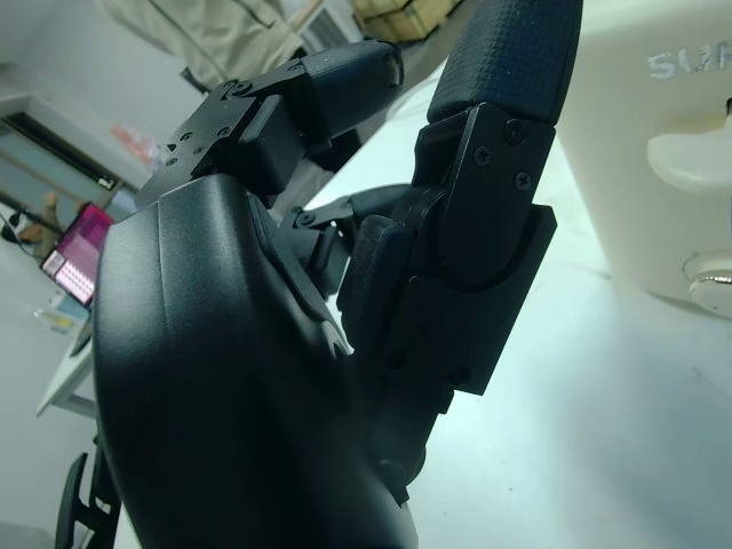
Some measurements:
Tell me how far into the scene the point at (86, 119) sits, measured from the camera. Report lengths in meters.
Roughly 2.40 metres
What's the distance from my viewpoint to the point at (630, 315)? Report lengths in meters.
Roughly 0.16 metres
Find the depth of the point at (34, 316). Report lengths in meters.
Roughly 1.62 metres
